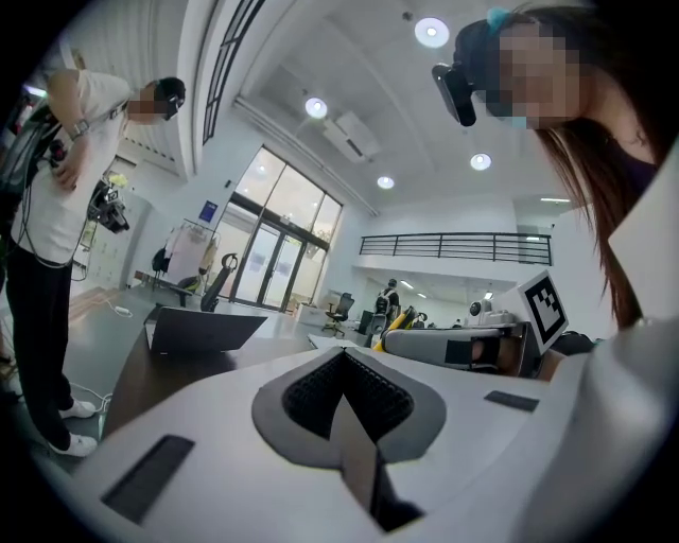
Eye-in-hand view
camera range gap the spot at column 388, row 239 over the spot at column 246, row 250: 1.6 m
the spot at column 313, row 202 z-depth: 4.8 m
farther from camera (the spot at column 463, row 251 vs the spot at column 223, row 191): the spot at column 463, row 251
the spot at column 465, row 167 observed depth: 3.3 m
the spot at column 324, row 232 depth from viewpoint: 5.1 m
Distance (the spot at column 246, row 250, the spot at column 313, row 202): 2.5 m
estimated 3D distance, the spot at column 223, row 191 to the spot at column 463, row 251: 5.9 m
